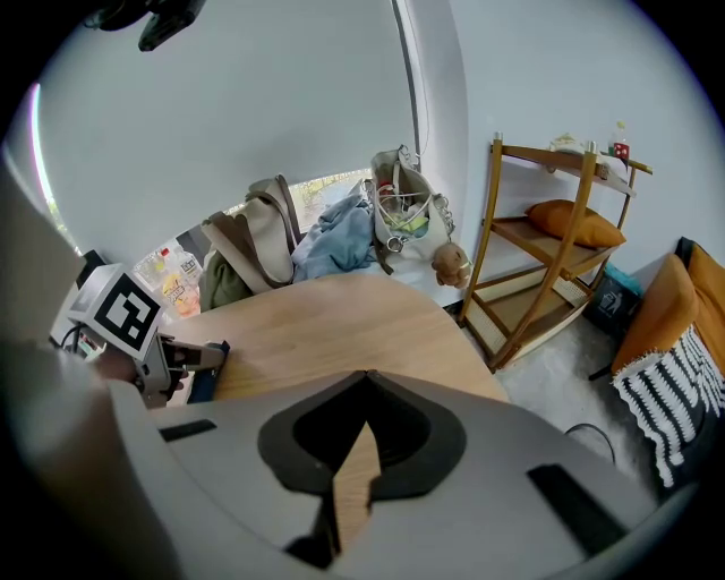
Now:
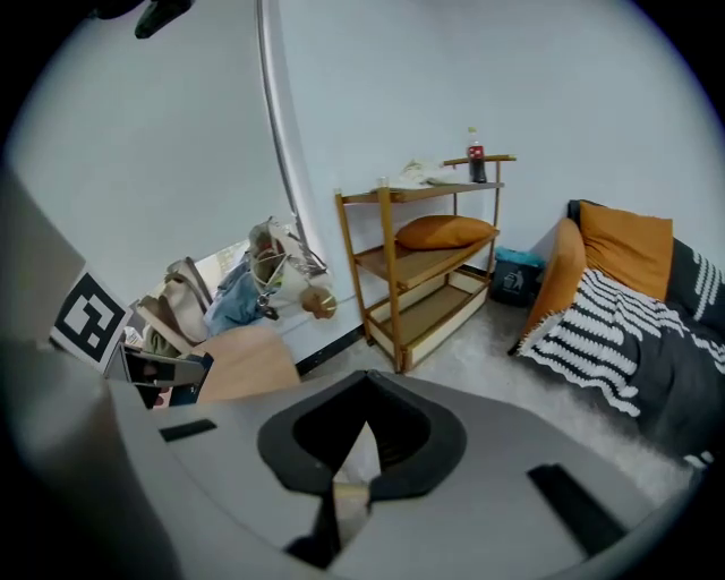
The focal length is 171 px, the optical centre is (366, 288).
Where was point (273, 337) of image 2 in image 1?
[420, 297]
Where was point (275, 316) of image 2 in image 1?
[389, 269]
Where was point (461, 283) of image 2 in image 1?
[561, 287]
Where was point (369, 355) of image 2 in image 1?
[461, 338]
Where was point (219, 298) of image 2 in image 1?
[316, 233]
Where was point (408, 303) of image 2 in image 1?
[507, 291]
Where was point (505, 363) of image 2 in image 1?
[584, 386]
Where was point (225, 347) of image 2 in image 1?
[335, 297]
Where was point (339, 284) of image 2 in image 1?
hidden
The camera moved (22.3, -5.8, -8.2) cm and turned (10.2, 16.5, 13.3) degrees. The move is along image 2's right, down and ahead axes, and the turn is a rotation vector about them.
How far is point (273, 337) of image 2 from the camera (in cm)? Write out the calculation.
In image 1: (420, 297)
Lens distortion: too large to triangulate
Depth ≈ 35.1 cm
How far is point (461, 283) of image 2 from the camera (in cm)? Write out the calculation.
In image 1: (561, 287)
Lens distortion: too large to triangulate
Depth ≈ 98.4 cm
